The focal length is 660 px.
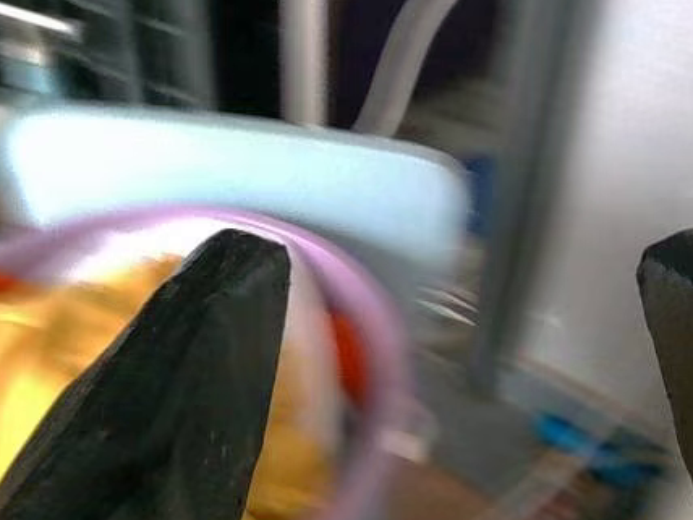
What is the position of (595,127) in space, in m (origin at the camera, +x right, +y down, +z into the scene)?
(0.331, -0.178, 0.837)

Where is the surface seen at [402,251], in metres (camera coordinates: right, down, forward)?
(0.046, -0.008, 0.536)

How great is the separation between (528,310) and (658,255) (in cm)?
97.0

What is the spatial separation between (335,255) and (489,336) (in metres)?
0.64

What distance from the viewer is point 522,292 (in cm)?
102.4

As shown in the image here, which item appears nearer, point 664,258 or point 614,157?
point 664,258

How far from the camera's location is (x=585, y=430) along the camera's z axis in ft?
3.36

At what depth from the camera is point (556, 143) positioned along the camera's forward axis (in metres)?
0.87

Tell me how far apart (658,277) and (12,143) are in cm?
56.3

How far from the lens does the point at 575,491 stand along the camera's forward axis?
983 millimetres

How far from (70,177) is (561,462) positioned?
81.6cm

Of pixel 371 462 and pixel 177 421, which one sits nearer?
pixel 177 421

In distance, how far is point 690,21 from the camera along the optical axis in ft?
2.31

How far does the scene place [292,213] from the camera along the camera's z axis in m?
0.54

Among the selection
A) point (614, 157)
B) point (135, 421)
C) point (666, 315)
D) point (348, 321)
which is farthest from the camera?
point (614, 157)

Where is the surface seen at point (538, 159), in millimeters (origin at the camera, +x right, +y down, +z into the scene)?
(263, -139, 873)

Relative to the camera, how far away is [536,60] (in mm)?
800

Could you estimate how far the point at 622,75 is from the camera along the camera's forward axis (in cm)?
78.7

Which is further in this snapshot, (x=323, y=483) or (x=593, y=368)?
(x=593, y=368)

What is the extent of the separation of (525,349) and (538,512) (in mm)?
249

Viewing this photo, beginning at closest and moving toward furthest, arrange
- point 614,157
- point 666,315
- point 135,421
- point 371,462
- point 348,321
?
1. point 135,421
2. point 666,315
3. point 371,462
4. point 348,321
5. point 614,157

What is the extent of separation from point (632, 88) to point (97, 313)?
0.69 meters

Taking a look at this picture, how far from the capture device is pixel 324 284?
48.5cm
